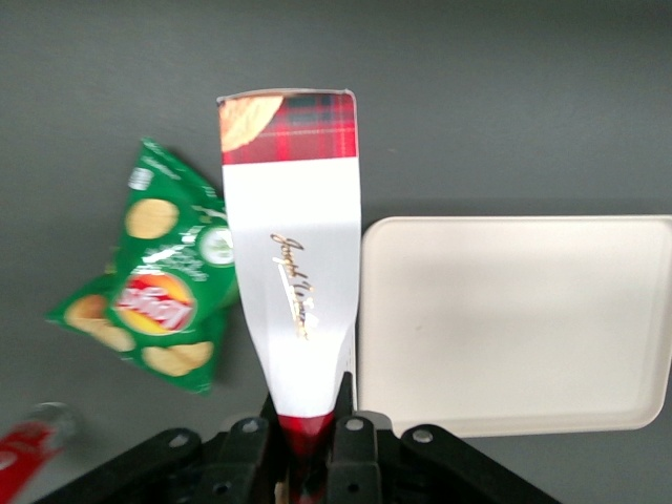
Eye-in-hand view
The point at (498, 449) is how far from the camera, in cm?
The z-distance from the camera to the point at (498, 449) is 49.6 centimetres.
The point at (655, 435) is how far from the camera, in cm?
The z-distance from the camera to the point at (655, 435) is 50.7 centimetres.
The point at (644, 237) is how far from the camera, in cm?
The z-distance from the camera to the point at (644, 237) is 45.5 centimetres.
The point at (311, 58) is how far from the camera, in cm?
The z-distance from the camera to the point at (311, 58) is 39.5 centimetres.
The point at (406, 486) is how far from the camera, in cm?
The z-distance from the camera to the point at (406, 486) is 10.6 centimetres.
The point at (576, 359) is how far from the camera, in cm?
The z-distance from the camera to the point at (576, 359) is 47.5 centimetres.
